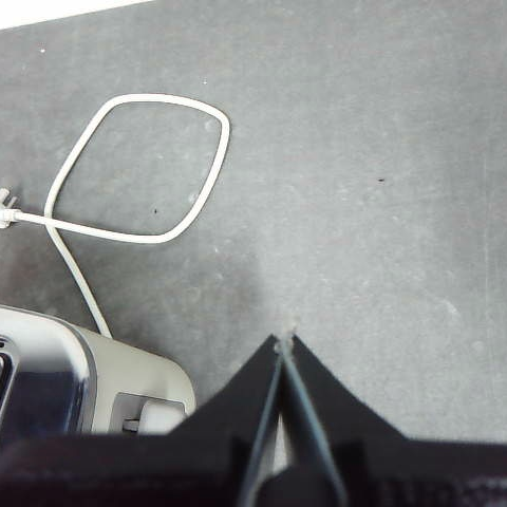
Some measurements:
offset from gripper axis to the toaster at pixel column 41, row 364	128 millimetres left; 70 millimetres down
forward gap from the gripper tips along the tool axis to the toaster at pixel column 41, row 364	93 millimetres
